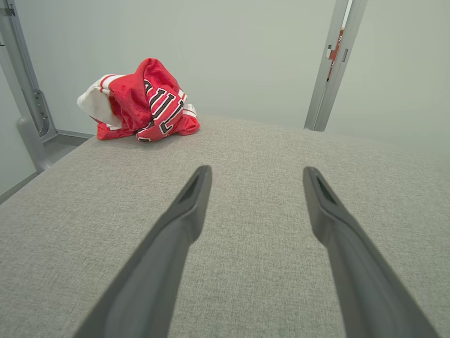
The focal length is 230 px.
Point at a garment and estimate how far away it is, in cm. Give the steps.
Pixel: (136, 106)
Edges: (123, 75), (149, 141)
Apparent size = sqrt((149 - 123)^2 + (141 - 75)^2) = 71 px
Actual size: about 9.2 cm
Depth = focal length * actual size / apparent size = 230 * 9.2 / 71 = 29.8 cm
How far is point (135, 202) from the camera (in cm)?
24.4
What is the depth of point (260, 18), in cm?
62.6
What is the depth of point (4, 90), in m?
0.538
